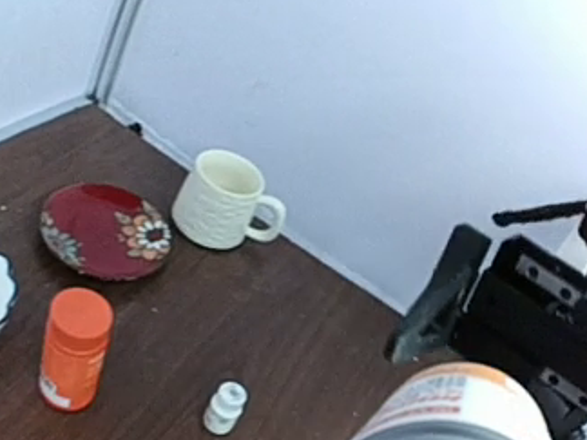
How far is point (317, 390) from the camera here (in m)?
0.65

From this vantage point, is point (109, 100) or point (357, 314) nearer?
point (357, 314)

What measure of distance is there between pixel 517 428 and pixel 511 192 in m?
0.70

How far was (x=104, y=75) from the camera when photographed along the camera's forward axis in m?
0.92

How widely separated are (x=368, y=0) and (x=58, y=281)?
0.49m

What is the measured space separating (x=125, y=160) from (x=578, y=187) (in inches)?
23.70

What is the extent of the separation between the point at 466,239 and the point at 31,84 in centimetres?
70.9

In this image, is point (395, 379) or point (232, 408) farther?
point (395, 379)

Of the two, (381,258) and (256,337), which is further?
(381,258)

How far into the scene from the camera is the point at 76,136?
2.689ft

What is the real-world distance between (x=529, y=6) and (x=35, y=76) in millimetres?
648

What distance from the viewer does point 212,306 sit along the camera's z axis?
0.69 metres

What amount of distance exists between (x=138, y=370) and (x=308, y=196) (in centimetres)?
39.2

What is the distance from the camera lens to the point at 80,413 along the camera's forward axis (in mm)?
513

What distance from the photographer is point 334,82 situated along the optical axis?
2.614ft

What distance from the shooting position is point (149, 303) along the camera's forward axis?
651mm

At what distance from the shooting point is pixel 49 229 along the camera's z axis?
2.132ft

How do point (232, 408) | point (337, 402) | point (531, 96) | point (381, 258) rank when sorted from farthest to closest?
1. point (381, 258)
2. point (531, 96)
3. point (337, 402)
4. point (232, 408)

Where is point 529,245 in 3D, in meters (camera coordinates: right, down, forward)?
(0.118, 0.012, 0.289)

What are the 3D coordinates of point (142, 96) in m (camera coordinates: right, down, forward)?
(-0.241, -0.192, 0.935)

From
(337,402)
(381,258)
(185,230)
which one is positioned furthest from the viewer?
(381,258)

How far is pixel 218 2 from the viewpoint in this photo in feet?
2.70

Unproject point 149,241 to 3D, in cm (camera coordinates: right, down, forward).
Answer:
(-17.0, 2.4, 70.7)
